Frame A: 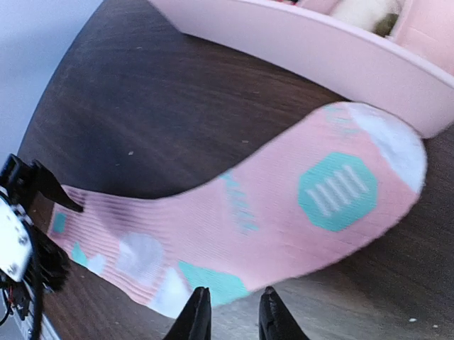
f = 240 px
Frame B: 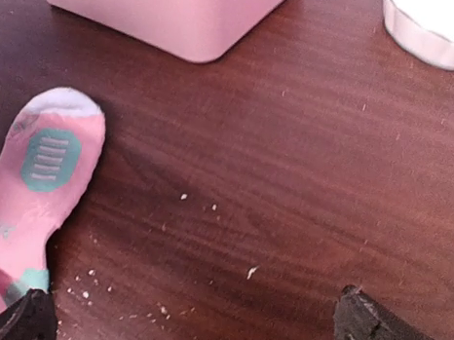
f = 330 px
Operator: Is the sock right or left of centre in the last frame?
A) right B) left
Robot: B) left
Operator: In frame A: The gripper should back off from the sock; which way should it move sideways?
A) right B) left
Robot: B) left
